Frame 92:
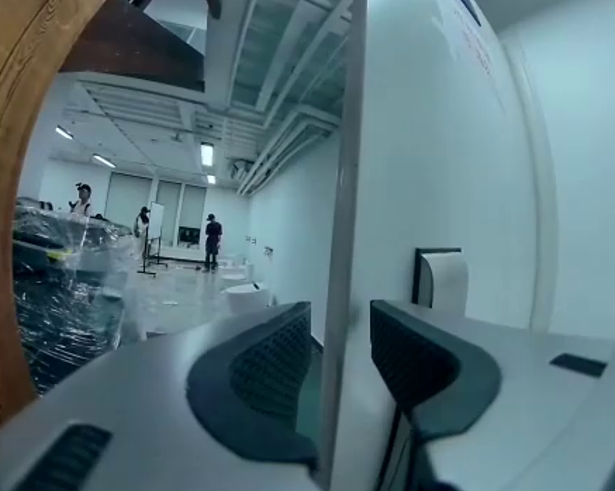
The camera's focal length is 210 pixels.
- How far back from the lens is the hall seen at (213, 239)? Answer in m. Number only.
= 4.38
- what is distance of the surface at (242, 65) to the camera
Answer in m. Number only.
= 1.47
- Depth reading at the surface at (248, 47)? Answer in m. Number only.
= 1.25
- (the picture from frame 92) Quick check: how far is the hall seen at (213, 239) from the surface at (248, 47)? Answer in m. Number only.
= 3.74
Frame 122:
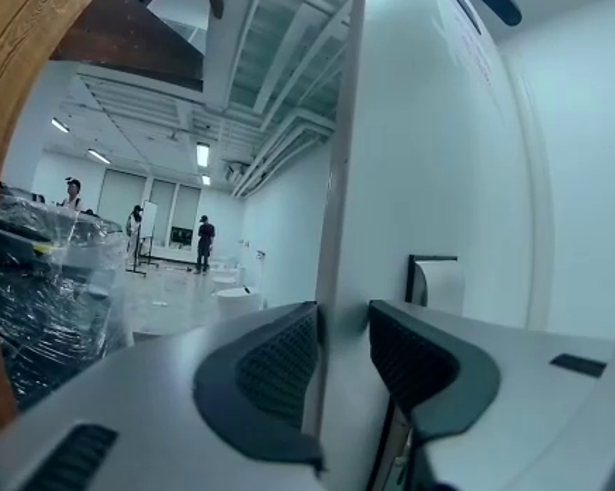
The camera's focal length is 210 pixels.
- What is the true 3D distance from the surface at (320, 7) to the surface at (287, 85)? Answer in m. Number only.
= 0.73
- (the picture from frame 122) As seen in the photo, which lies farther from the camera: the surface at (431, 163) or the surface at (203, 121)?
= surface at (203, 121)
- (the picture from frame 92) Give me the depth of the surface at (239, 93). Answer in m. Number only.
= 1.83
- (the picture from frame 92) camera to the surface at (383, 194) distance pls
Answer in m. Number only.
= 0.12
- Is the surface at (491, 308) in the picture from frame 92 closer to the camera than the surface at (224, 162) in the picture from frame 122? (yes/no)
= Yes
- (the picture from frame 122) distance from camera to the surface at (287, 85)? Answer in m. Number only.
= 1.40
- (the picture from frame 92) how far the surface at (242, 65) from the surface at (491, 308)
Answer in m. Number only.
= 2.25
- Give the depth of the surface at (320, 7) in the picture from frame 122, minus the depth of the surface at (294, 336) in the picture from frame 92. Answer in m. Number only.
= 0.59
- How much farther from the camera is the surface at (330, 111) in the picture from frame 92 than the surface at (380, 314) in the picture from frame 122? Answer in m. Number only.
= 1.76
